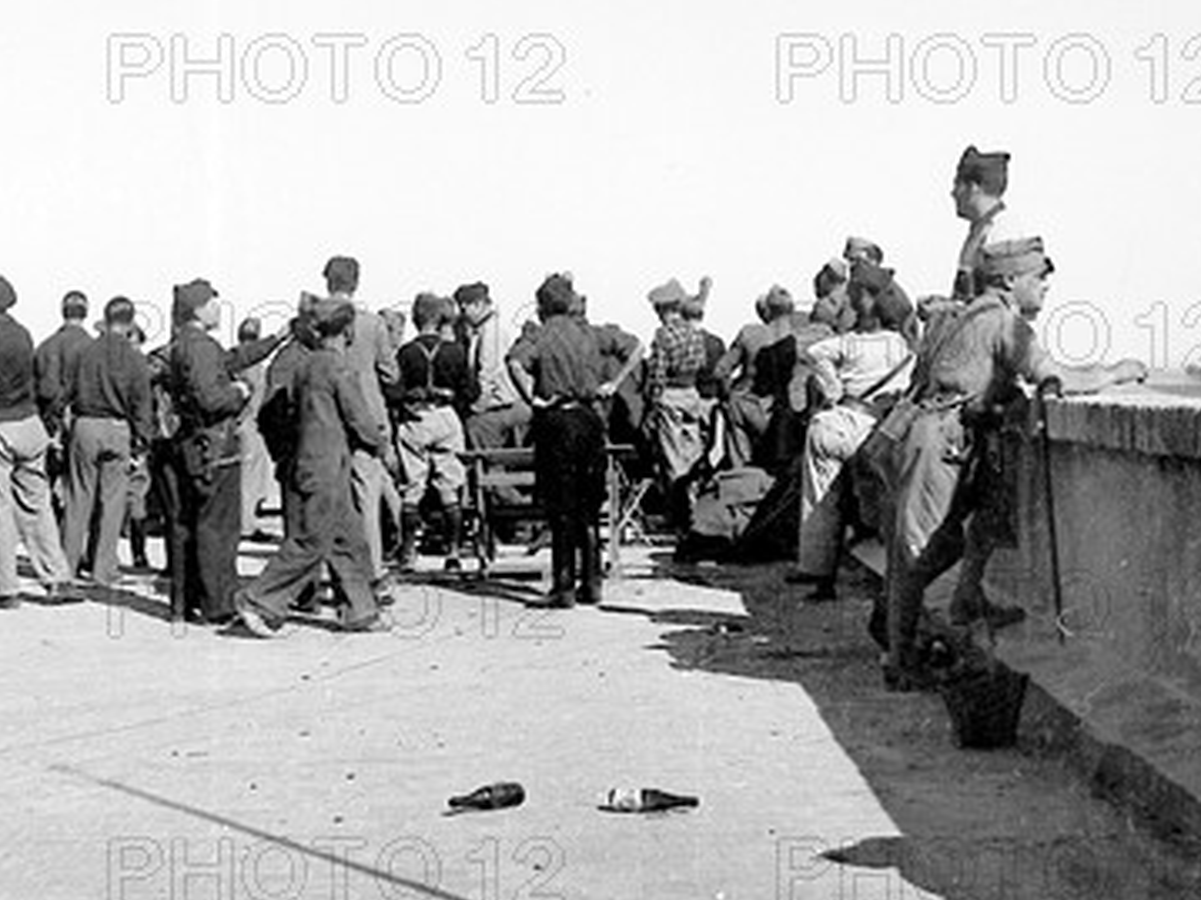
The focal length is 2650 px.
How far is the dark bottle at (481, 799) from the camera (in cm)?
949.2
